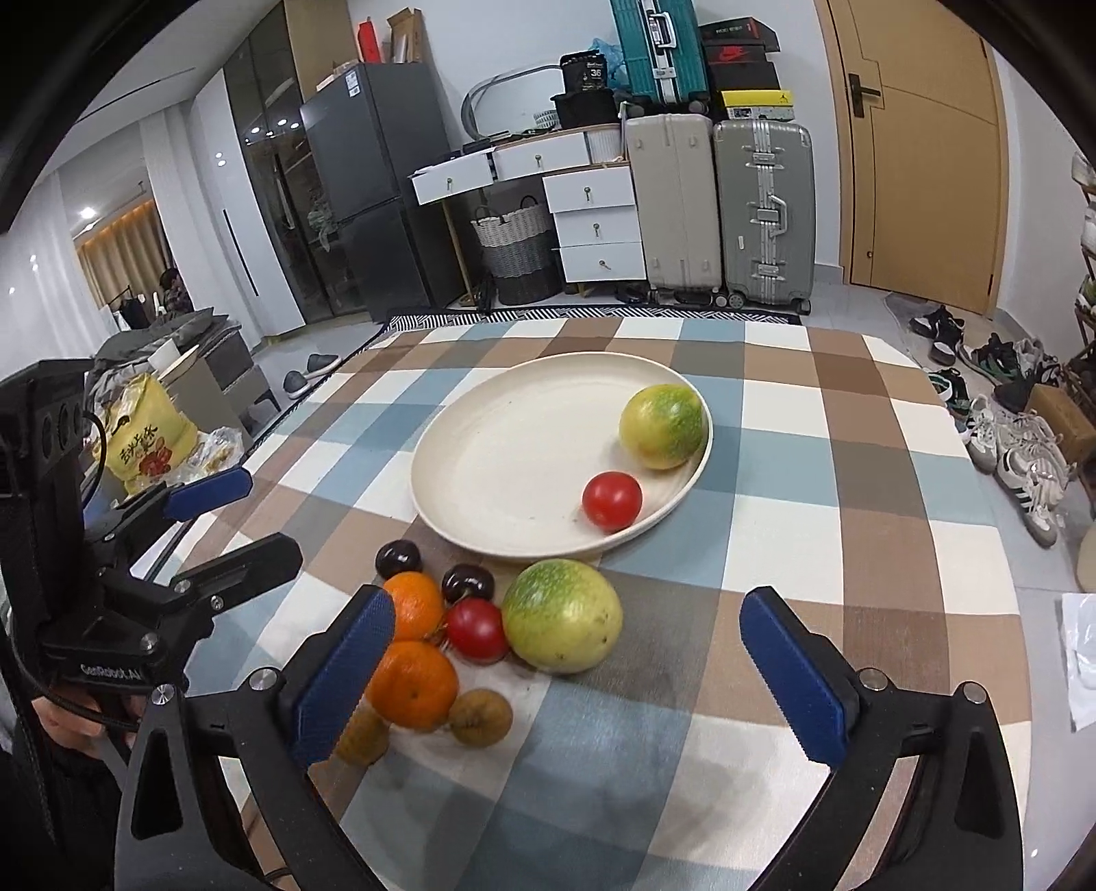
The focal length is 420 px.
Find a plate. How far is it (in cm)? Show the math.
Position in the image: (507, 453)
Edges: (411, 465), (711, 448)
Size in the image = sqrt((711 - 411)^2 + (465 - 448)^2) = 300 px
Physical size ≈ 23.3 cm
Depth = focal length * physical size / size in the image = 420 * 23.3 / 300 = 32.6 cm
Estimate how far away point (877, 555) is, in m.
0.214
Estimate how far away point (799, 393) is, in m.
0.345
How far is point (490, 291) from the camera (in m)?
2.210
